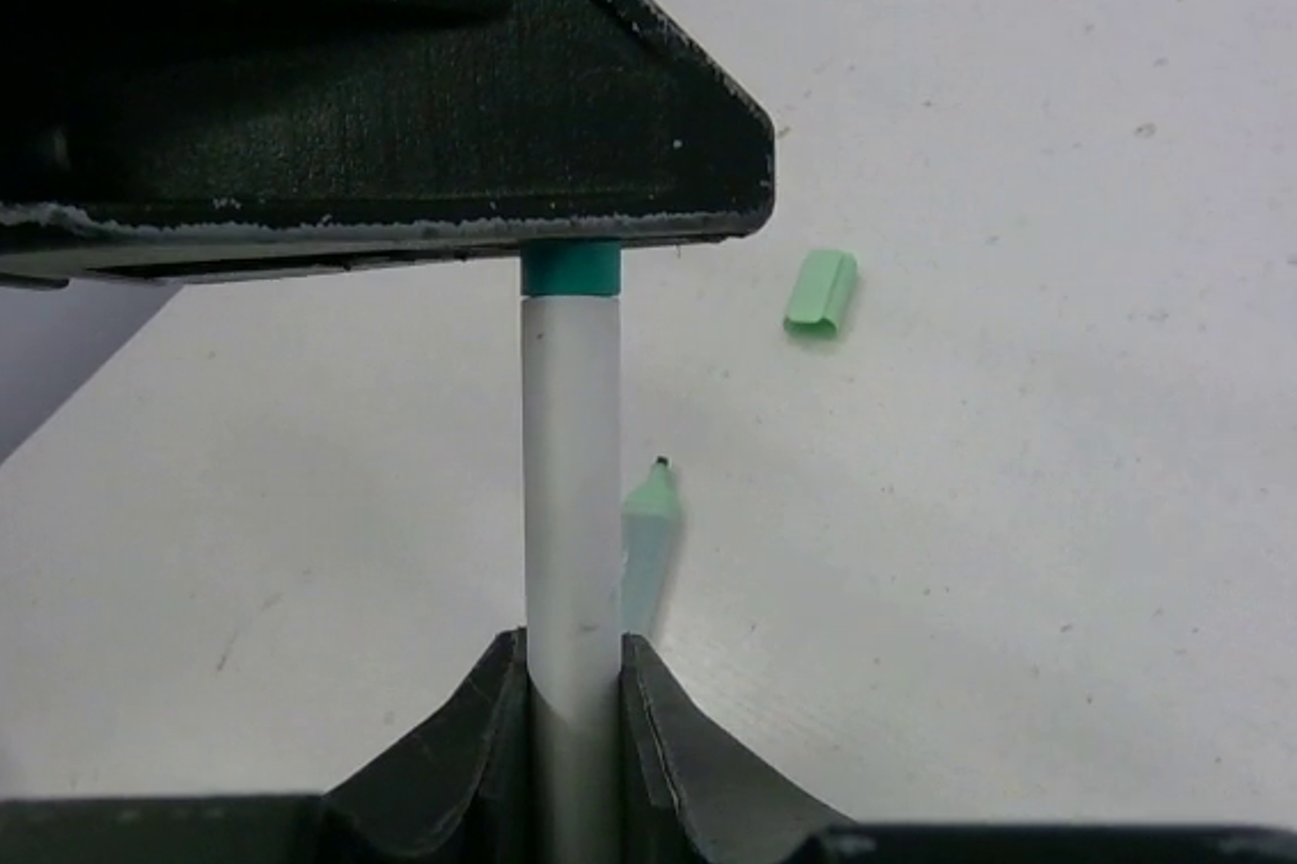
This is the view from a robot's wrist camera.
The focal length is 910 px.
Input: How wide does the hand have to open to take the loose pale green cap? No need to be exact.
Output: 25 millimetres.
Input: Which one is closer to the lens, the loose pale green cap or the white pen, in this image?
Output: The white pen.
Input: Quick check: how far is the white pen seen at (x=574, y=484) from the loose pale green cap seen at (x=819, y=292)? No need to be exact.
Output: 301 millimetres.
